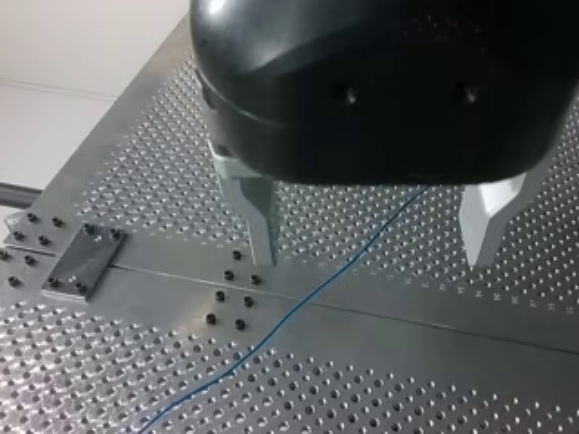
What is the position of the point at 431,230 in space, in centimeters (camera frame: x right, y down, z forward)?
(17.5, 1.7, 66.8)

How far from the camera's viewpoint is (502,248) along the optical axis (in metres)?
0.649

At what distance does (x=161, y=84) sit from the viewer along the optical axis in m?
0.877

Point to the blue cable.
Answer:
(299, 304)

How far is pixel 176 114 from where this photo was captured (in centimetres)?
82.1

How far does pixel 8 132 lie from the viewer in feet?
6.325

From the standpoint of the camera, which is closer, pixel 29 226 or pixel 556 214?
pixel 29 226

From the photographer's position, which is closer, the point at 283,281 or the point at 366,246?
the point at 283,281

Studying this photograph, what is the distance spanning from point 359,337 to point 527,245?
0.257 meters

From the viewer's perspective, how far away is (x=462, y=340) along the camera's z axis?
0.556m

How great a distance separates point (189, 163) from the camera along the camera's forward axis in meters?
0.744

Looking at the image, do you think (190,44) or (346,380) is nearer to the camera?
(346,380)

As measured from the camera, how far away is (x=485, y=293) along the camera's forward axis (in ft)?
1.966

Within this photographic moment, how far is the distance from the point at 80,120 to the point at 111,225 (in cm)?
146.3

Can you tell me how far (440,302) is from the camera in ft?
1.934

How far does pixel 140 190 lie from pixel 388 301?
338 millimetres

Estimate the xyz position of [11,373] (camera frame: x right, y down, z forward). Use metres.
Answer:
(-0.254, 0.144, 0.523)

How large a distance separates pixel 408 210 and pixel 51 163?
57.57 inches
